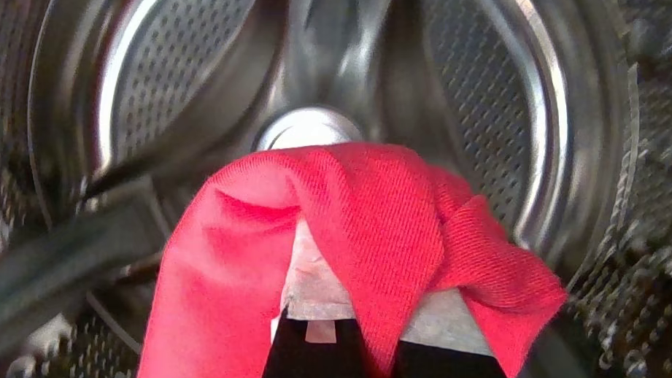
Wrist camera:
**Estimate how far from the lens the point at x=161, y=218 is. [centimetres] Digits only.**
51.4

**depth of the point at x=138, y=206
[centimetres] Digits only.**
51.2

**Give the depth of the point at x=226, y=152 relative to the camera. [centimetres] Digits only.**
53.4

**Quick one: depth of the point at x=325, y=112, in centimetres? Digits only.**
52.1

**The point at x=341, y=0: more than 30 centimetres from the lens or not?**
yep

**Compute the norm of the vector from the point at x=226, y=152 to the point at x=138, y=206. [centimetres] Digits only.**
11.4

